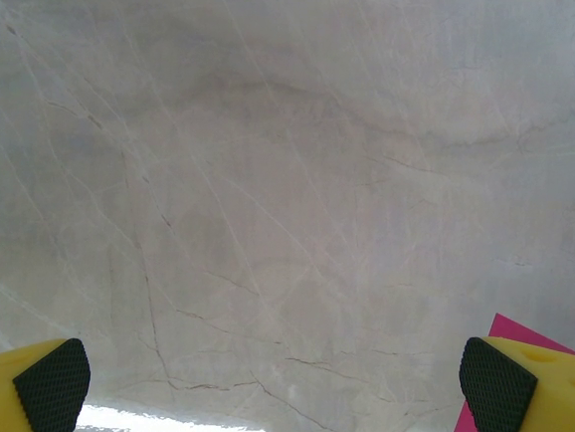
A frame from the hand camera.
The point at (x=434, y=161) from the point at (x=535, y=264), distance (centimetres)?
11.0 cm
Compare the depth of the point at (x=395, y=61) and the point at (x=418, y=338). Which is farther?
the point at (x=418, y=338)
dist the point at (x=523, y=52) to the point at (x=305, y=400) (centimetres)?
21.5 cm
Tell me which of the point at (x=523, y=52) and the point at (x=373, y=184) sits nearer to the lens.
the point at (x=373, y=184)
